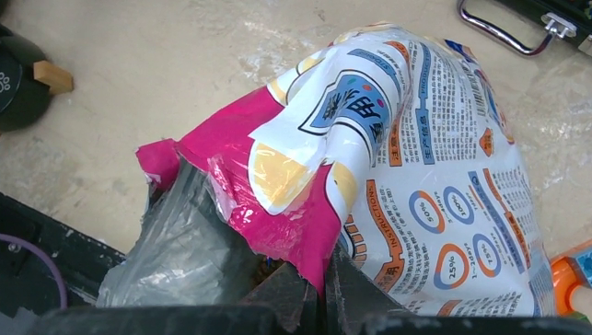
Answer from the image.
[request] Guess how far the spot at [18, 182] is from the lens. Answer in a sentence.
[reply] The range from the camera to the spot at [18, 182] is 53.4 cm.
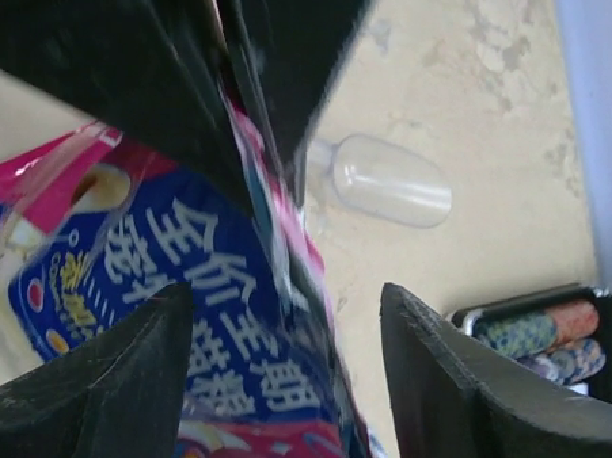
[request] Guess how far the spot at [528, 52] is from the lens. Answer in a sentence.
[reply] The range from the camera to the spot at [528, 52] is 61.1 cm.
